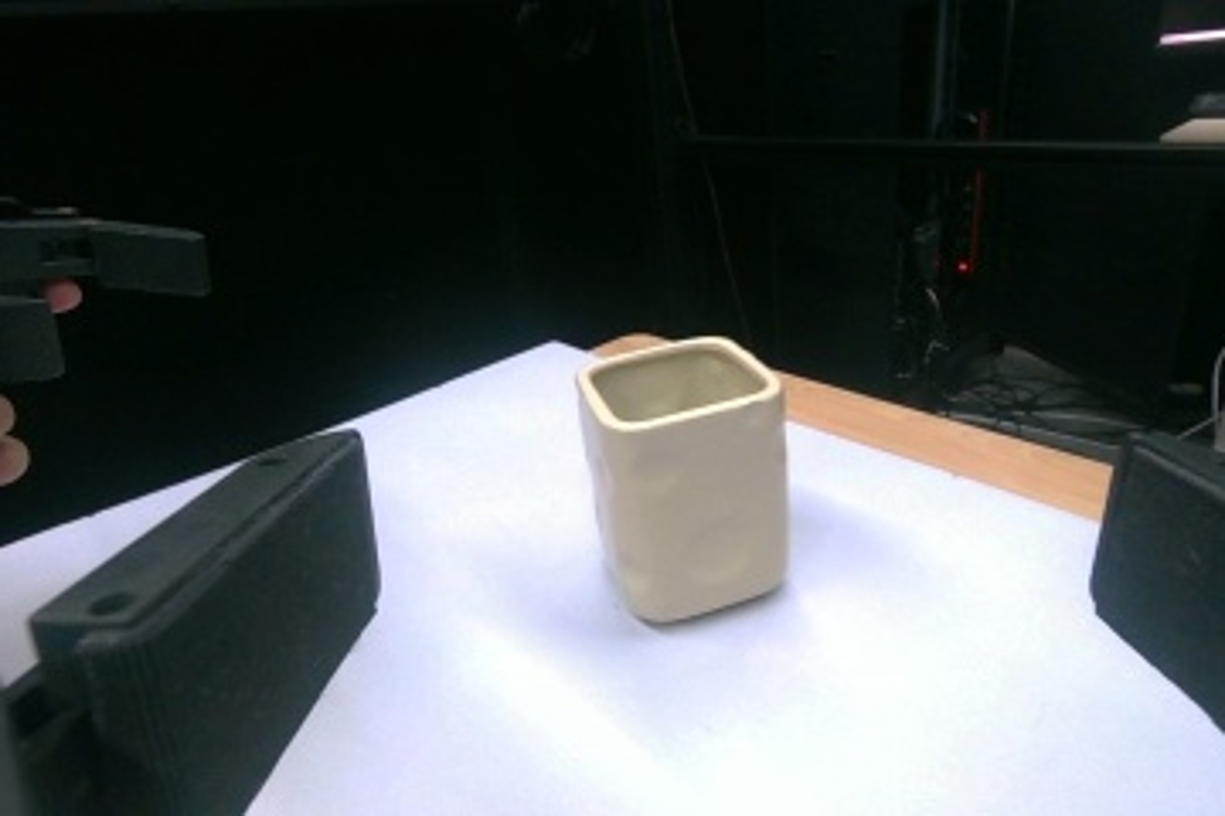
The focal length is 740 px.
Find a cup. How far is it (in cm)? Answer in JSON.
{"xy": [685, 477], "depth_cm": 30.6}
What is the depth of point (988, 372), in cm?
217.0
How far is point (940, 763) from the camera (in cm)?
26.7
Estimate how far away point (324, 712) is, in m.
0.312
